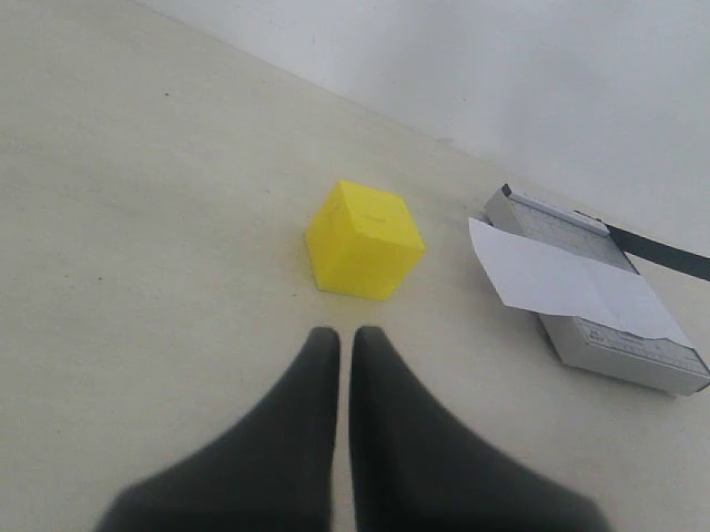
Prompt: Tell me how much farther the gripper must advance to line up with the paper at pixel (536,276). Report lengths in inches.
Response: 13.9 inches

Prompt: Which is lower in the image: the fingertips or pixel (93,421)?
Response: pixel (93,421)

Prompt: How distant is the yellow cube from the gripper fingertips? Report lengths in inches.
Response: 9.7 inches

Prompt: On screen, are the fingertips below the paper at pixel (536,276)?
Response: yes

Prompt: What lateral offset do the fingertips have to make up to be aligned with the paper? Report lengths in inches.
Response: right by 7.1 inches

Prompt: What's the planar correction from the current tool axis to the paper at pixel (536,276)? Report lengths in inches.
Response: right by 7.1 inches; down by 5.3 inches

